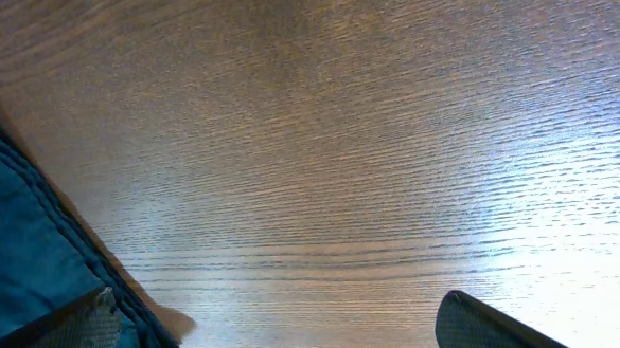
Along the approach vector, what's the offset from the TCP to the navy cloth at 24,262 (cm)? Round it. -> 15 cm.
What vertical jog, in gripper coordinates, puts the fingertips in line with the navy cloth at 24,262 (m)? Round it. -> 0.10 m down.
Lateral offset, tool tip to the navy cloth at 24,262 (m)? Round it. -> 0.20 m left.
